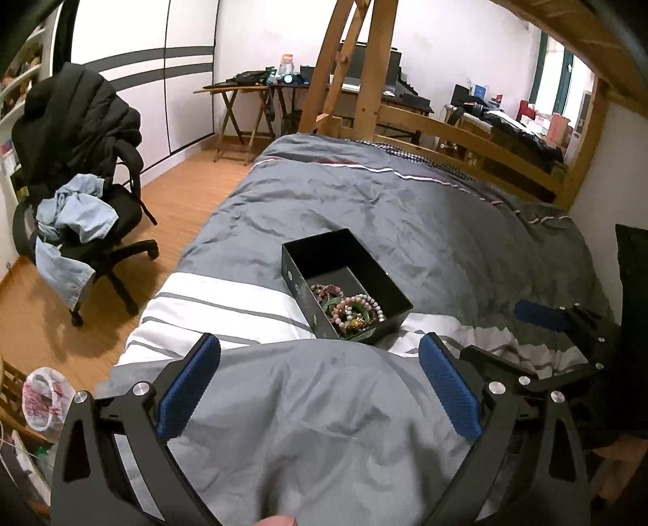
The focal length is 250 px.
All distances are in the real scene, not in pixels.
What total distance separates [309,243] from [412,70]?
2.149 meters

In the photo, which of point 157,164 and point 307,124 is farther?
point 157,164

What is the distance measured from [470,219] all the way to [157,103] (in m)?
2.321

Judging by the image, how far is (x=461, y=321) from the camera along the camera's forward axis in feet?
1.199

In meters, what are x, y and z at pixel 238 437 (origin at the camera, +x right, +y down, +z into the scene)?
(-0.072, 0.145, 0.172)

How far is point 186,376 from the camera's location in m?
0.076

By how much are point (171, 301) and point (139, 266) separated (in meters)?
1.026

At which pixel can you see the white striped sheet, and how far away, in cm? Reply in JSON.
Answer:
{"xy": [227, 307], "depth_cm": 34.5}

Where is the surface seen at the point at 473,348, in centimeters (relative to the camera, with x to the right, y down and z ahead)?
(9.1, 4.8, 12.4)

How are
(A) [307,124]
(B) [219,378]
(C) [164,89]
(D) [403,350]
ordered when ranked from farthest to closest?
1. (C) [164,89]
2. (A) [307,124]
3. (D) [403,350]
4. (B) [219,378]

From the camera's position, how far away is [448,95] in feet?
5.027

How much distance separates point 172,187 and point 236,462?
2003 millimetres

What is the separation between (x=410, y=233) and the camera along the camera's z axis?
51.5 cm

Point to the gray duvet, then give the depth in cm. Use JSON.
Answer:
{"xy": [425, 218], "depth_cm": 56.2}

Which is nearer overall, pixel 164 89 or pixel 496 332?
pixel 496 332

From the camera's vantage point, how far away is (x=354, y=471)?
0.439 ft

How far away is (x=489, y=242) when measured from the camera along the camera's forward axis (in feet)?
1.789

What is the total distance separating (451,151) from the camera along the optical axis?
160.5 centimetres

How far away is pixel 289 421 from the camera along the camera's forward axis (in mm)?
167

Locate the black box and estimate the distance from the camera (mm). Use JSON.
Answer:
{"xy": [301, 289], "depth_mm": 342}
